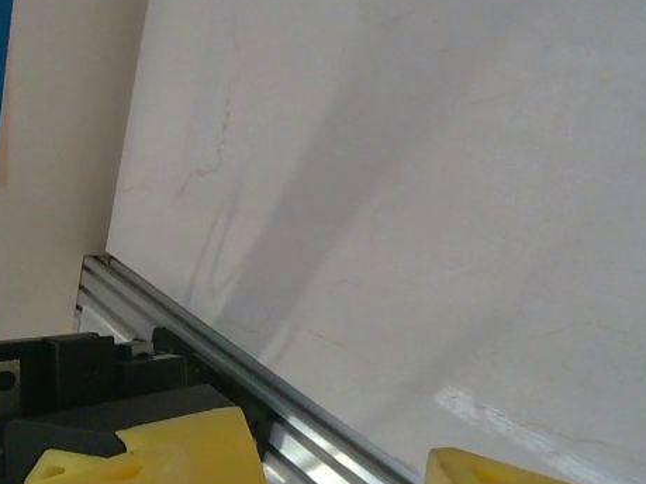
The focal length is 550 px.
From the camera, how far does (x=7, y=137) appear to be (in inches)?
25.00

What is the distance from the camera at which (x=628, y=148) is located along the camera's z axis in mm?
302

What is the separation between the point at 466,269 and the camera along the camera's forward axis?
362 mm

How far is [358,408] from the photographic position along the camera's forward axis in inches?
16.40

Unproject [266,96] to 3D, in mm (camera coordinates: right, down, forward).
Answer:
(-51, -131, 504)

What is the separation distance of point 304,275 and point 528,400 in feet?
0.664

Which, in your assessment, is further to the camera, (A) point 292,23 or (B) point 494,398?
(A) point 292,23

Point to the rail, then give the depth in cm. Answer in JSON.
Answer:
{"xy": [275, 400], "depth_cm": 48.0}

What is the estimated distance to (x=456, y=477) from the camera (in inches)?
3.00

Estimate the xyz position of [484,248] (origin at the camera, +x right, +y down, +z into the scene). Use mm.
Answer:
(102, 4, 355)

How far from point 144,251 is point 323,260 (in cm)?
28.6

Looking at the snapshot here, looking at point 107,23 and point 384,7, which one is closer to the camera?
point 384,7

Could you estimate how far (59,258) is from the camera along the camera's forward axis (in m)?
0.719

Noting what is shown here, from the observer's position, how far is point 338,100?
0.446 m

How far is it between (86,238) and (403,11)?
52.8 cm

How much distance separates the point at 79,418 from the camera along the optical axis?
135 millimetres

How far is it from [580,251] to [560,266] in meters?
0.014

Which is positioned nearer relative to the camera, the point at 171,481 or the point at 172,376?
the point at 171,481
